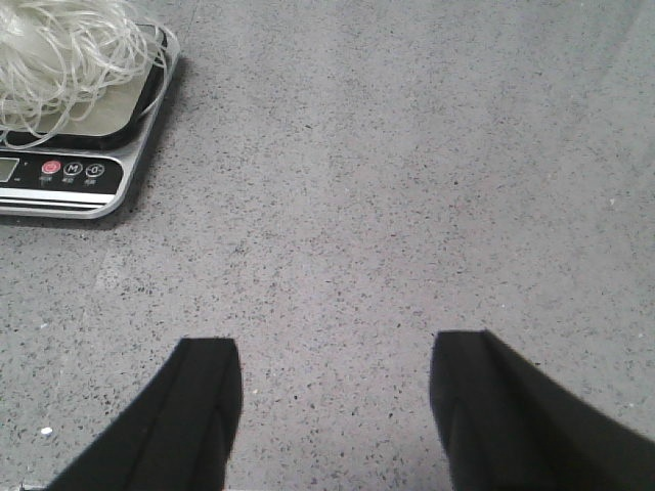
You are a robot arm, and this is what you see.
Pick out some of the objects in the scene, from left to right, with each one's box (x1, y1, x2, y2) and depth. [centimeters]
- digital kitchen scale: [0, 28, 180, 219]; 33.9 cm
- white plastic string bundle: [0, 0, 166, 148]; 35.1 cm

